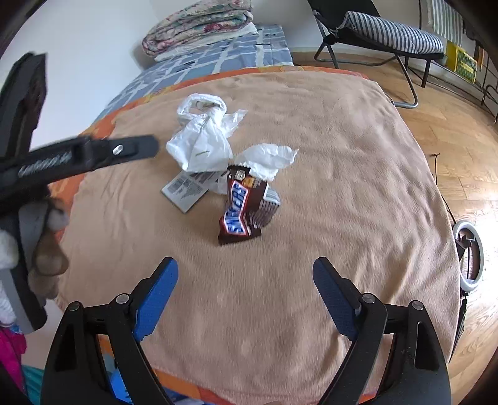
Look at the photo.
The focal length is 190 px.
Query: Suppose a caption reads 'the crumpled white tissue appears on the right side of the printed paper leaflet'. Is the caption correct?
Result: yes
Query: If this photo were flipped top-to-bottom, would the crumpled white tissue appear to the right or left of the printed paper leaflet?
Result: right
